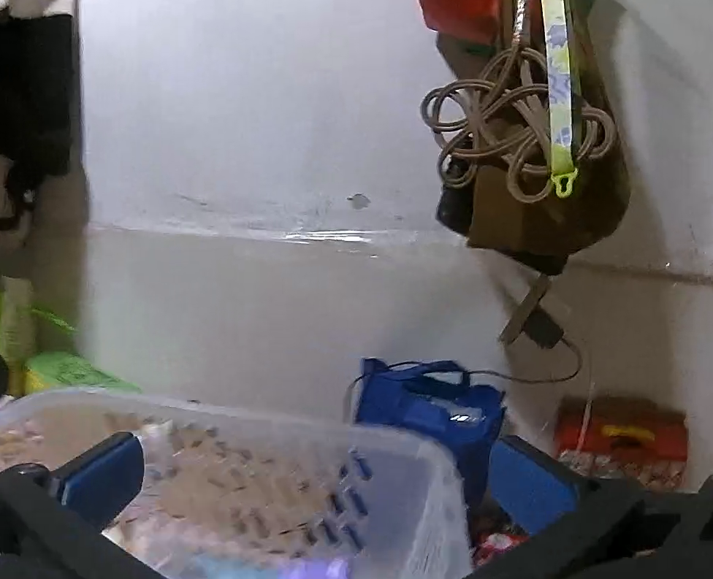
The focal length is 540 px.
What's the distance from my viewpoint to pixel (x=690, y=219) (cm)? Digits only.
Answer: 85.8
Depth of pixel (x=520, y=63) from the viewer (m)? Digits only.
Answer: 0.686
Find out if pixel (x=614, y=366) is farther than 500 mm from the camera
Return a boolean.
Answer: true
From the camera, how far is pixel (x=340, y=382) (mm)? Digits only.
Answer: 1023
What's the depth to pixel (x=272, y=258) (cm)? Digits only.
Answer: 103.3
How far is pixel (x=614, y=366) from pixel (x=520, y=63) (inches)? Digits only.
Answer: 21.9
